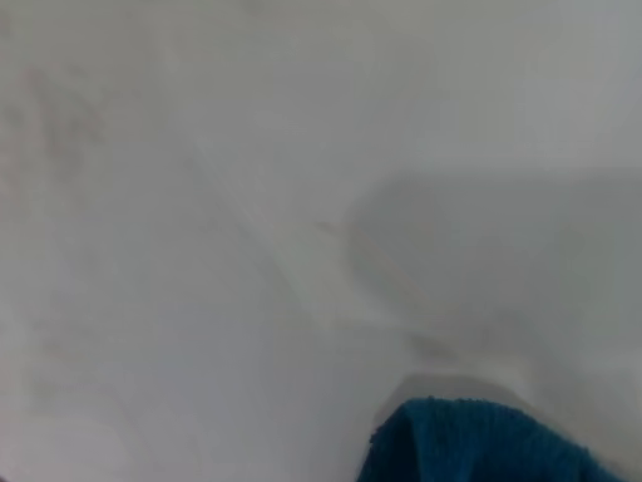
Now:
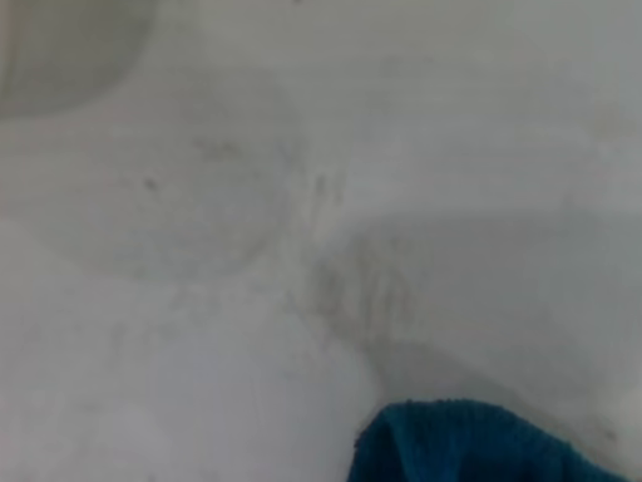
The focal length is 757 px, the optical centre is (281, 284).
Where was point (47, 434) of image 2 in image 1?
out of view
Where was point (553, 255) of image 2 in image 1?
[259, 68]
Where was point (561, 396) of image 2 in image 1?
[281, 202]
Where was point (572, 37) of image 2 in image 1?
out of view
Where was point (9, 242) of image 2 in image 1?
out of view
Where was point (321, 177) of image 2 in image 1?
[3, 25]
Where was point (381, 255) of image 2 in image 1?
[77, 93]
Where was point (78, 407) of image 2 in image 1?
out of view
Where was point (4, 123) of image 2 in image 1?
out of view
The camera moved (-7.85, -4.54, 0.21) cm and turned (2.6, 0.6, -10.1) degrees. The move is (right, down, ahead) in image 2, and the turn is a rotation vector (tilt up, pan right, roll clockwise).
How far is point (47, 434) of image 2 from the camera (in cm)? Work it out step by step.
Same point in image 1: out of view, so can't triangulate
Estimated depth ~ 18.9 cm
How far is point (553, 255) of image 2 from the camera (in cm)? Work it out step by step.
Same point in image 1: (259, 68)
Lens distortion: small
Corrected for the turn = (259, 68) rotated by (-2.6, -0.6, 10.1) degrees = (286, 103)
Shift in x = 286 - 553 = -267 px
Pixels from centre = 286 - 281 = 5 px
Depth = (focal length * move right - pixels from centre * move ahead) / shift = (757 * (-7.85) - 5 * 0.21) / (-267) = (-5942.45 - 1.05) / (-267) = -5943.5 / (-267) = 22.3 cm
